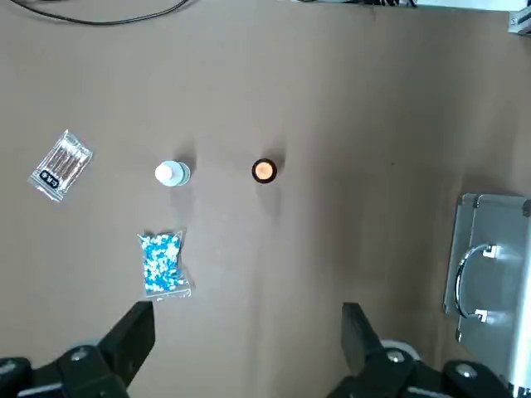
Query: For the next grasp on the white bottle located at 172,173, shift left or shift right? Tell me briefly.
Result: Relative to the gripper, the white bottle located at 172,173 is on the left.
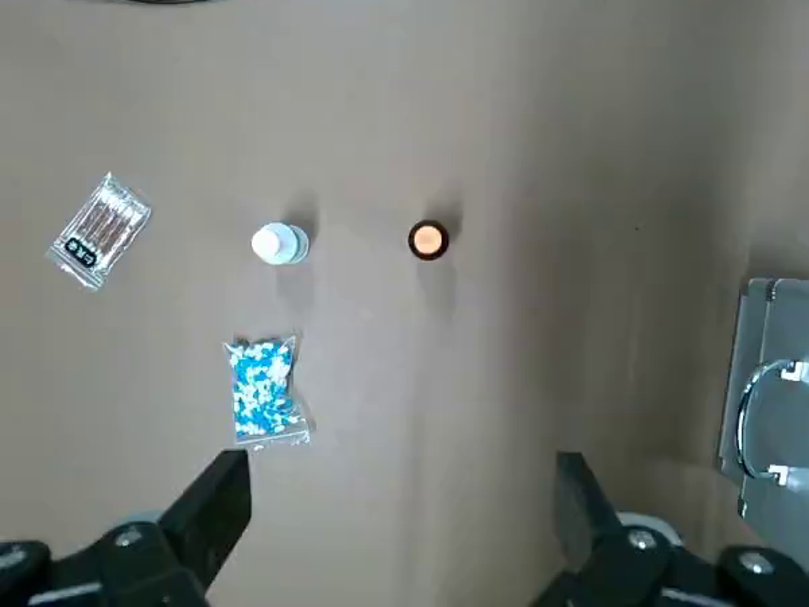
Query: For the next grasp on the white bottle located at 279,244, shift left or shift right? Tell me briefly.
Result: Relative to the gripper, the white bottle located at 279,244 is on the left.
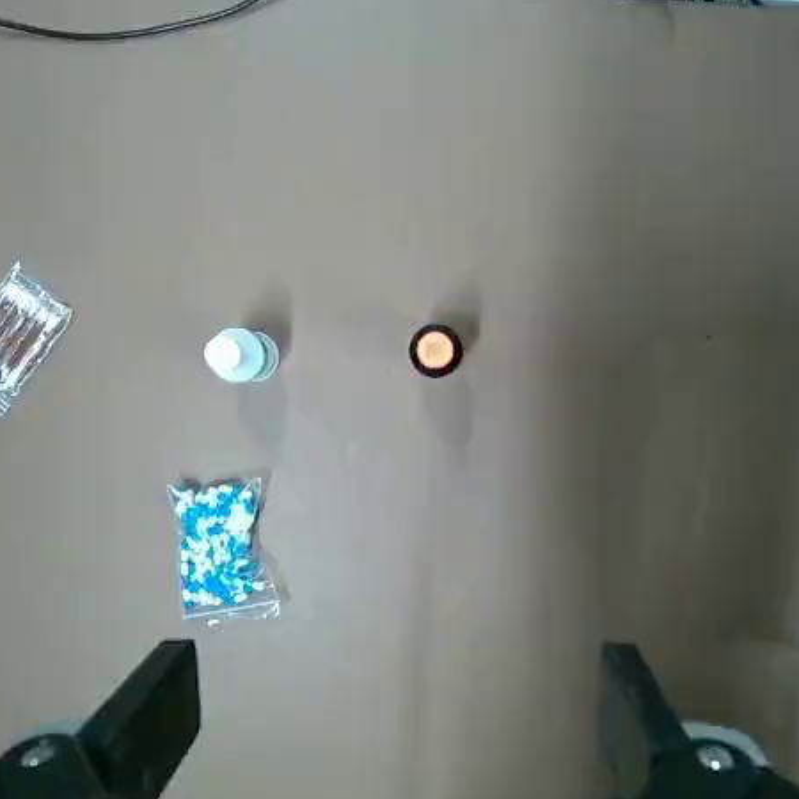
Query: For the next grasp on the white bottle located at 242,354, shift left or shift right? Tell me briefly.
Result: Relative to the gripper, the white bottle located at 242,354 is on the left.
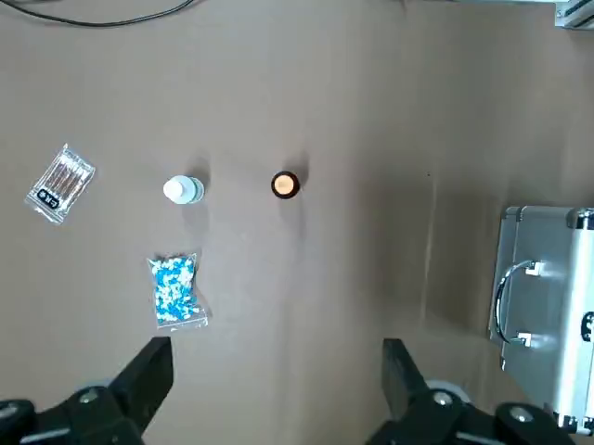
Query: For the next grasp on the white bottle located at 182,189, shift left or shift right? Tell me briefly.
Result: Relative to the gripper, the white bottle located at 182,189 is on the left.
